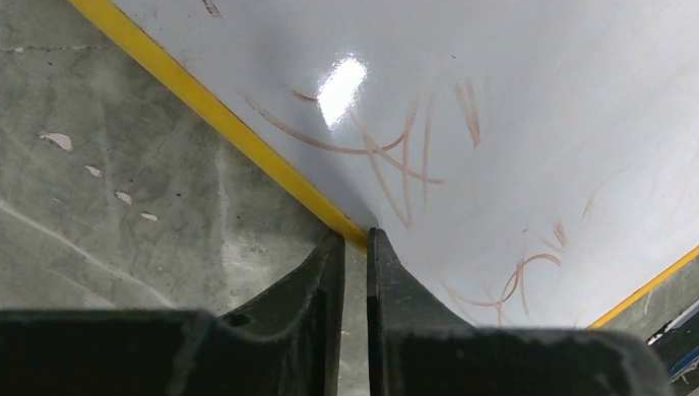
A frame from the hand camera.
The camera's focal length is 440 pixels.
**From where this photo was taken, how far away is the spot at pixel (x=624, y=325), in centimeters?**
Around 25.1 centimeters.

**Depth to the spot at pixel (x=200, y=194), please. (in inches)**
Around 5.1 inches.

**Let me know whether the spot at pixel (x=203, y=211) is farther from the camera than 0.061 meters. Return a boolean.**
True

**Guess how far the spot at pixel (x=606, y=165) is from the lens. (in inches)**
Around 6.5 inches.

